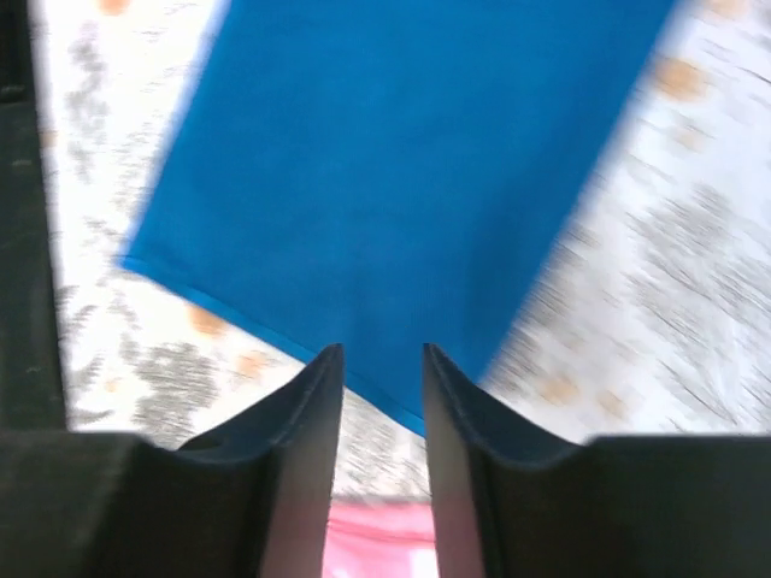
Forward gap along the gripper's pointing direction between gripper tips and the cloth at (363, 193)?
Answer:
about 0.133 m
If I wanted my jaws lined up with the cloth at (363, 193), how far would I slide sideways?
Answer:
0.012 m left
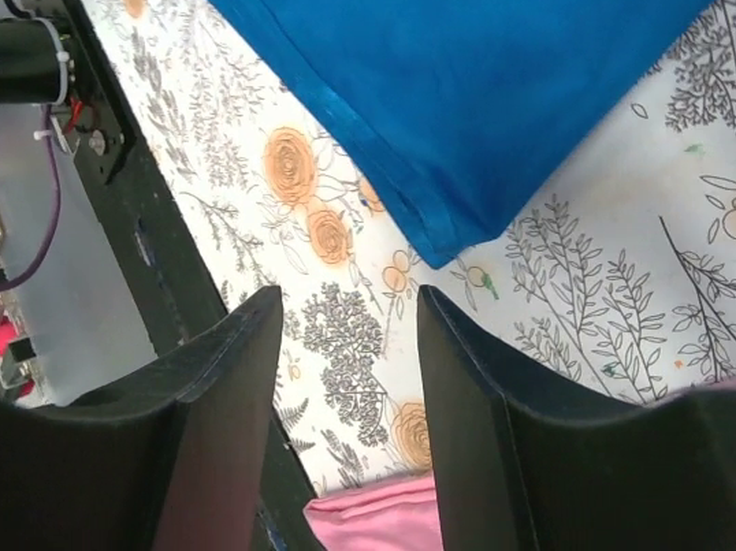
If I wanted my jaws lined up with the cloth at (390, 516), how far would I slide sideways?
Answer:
0.018 m right
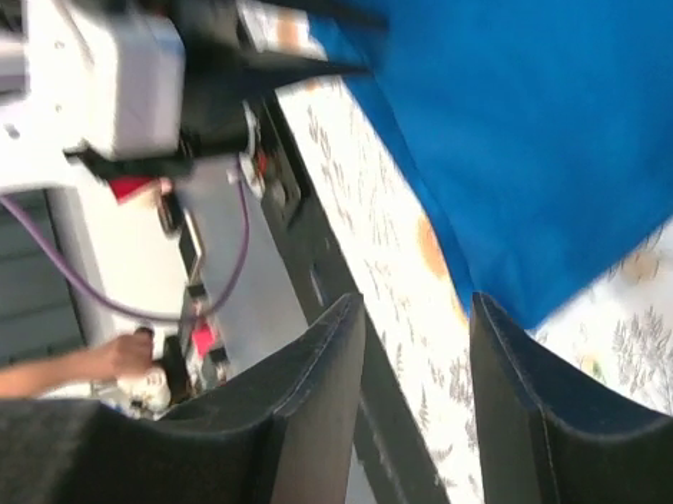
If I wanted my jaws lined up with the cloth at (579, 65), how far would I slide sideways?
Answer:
0.060 m right
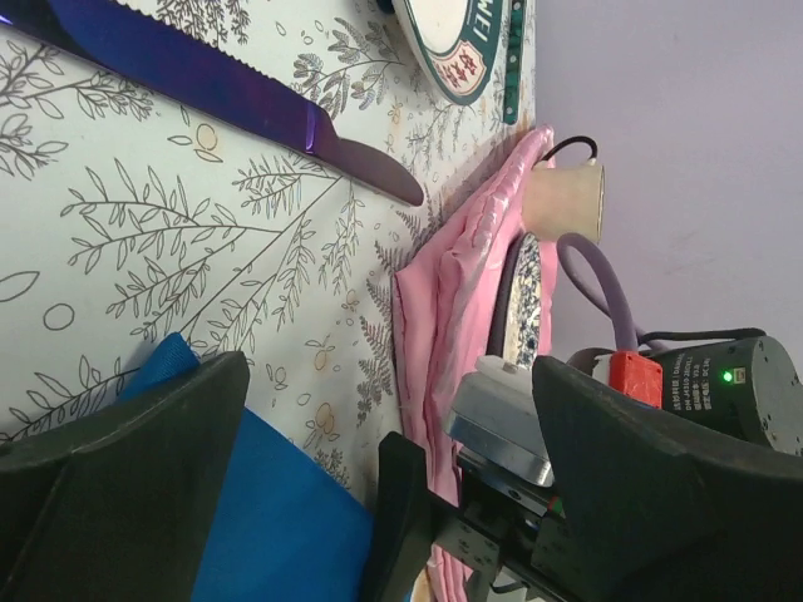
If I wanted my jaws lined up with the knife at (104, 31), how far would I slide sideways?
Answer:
0.061 m left
